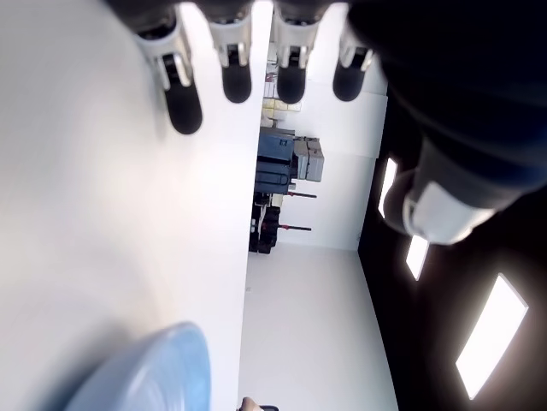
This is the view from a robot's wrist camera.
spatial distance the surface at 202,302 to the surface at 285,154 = 379.8 cm
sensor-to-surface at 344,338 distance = 406.4 cm
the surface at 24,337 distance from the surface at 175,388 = 11.5 cm
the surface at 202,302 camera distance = 30.2 cm
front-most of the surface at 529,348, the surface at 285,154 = the surface at 529,348
